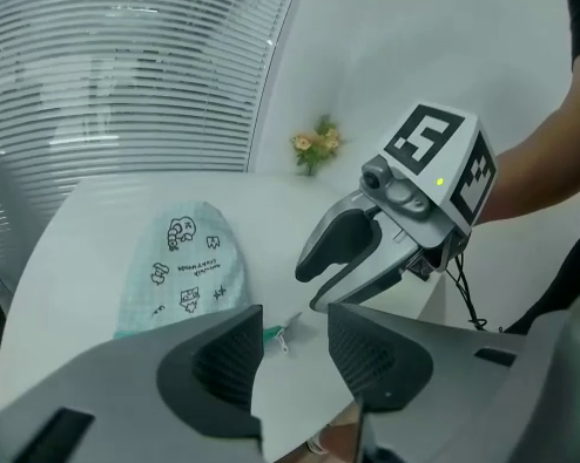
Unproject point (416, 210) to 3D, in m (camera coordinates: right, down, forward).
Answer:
(0.087, -0.014, 0.105)

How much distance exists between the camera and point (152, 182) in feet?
1.287

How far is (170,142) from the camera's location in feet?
1.394

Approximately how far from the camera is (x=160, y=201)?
33.8 cm

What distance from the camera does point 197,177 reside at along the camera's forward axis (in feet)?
1.576

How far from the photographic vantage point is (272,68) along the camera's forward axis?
1.349 feet

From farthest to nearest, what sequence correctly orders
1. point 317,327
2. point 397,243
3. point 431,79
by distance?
1. point 431,79
2. point 317,327
3. point 397,243

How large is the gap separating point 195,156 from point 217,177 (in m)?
0.101

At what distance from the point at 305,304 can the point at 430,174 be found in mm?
210

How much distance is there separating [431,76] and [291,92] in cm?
43.1

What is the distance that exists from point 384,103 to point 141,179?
0.747 m

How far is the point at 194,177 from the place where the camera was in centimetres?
47.2

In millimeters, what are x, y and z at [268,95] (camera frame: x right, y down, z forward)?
(-74, -424, 463)

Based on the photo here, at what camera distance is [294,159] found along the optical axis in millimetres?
656

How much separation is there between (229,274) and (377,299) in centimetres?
22.8

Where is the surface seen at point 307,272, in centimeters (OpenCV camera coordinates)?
(1.6, 4.0, 16.9)

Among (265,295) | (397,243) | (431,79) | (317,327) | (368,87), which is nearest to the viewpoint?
(397,243)

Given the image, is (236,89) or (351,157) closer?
(236,89)

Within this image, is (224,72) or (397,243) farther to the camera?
(224,72)

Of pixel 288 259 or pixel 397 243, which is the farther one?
pixel 288 259

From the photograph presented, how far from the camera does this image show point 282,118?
20.90 inches

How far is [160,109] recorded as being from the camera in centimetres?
35.2

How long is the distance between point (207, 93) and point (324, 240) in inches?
20.69
